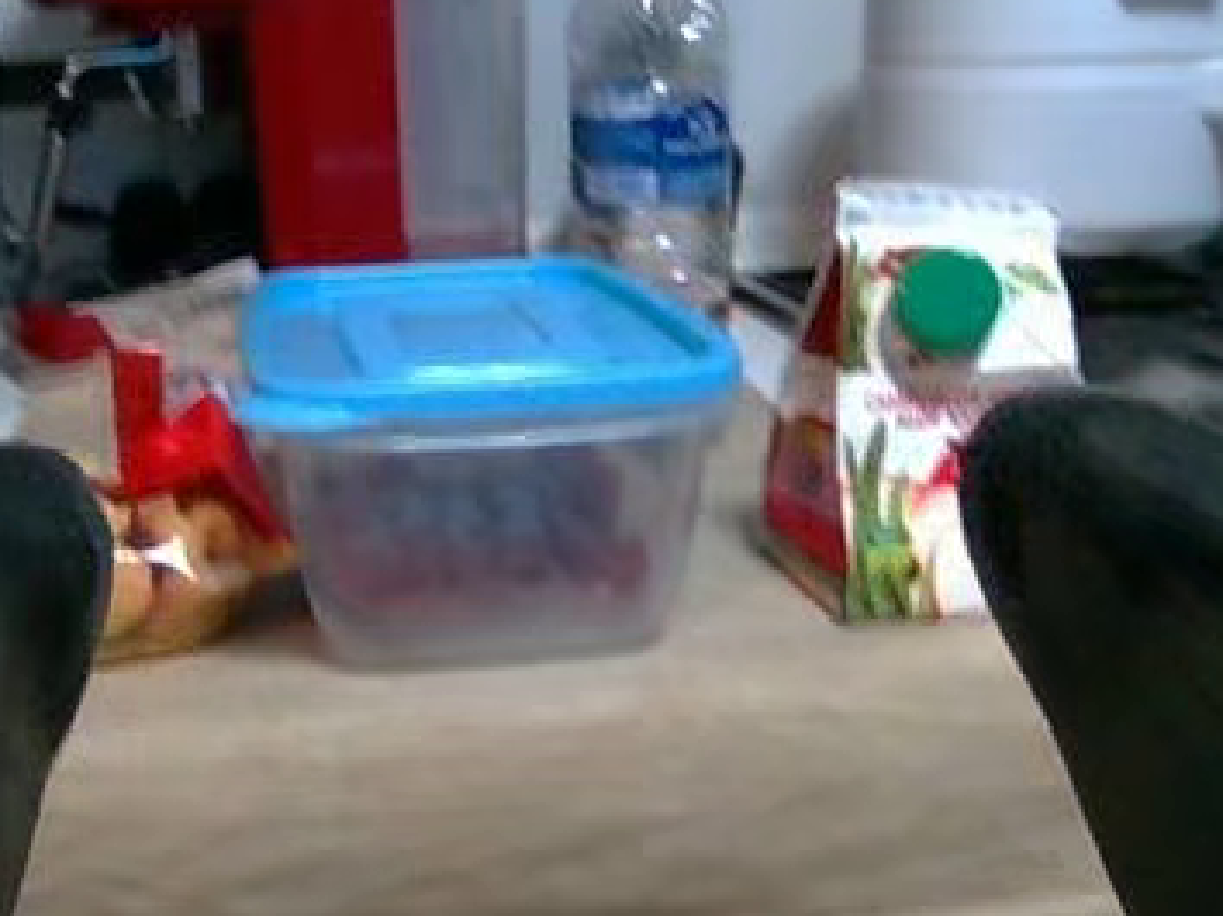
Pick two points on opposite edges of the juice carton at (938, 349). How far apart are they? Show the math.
Actual span ≈ 12.3 cm
Endpoints: (861, 620), (984, 191)
Span in the image = √((984 − 861)² + (620 − 191)²) = 446 px
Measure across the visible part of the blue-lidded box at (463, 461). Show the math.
Actual span ≈ 10.5 cm
Endpoints: (274, 473), (709, 446)
Span in the image = √((709 − 274)² + (473 − 446)²) = 436 px
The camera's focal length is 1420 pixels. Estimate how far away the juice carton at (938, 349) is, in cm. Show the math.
Distance from the camera = focal length × actual span / span in the image = 1420 × 12.3 / 446 = 39.2 cm
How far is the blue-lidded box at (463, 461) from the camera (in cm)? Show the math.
Distance from the camera = focal length × actual span / span in the image = 1420 × 10.5 / 436 = 34.2 cm
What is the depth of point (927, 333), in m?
0.37
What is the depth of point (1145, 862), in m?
0.08
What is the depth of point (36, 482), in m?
0.09
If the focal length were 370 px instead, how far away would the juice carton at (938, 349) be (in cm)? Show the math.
Distance from the camera = focal length × actual span / span in the image = 370 × 12.3 / 446 = 10.2 cm
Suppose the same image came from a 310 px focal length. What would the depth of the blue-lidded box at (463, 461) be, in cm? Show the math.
Distance from the camera = focal length × actual span / span in the image = 310 × 10.5 / 436 = 7.5 cm
